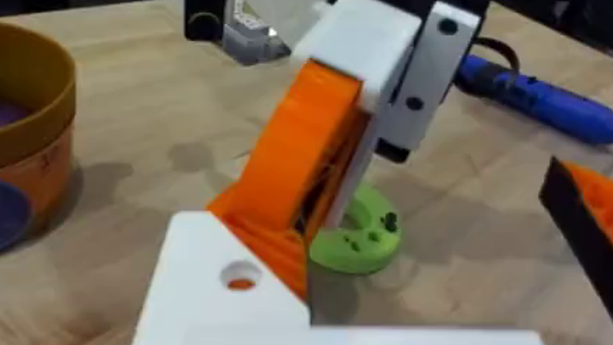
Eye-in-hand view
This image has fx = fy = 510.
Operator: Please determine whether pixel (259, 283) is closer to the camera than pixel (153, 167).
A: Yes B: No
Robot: A
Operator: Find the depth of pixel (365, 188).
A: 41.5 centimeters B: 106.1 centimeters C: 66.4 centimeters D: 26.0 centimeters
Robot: A
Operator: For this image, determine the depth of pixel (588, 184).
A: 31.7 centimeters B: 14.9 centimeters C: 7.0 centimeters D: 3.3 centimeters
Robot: B
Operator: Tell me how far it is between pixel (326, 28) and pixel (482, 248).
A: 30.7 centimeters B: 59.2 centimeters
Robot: A
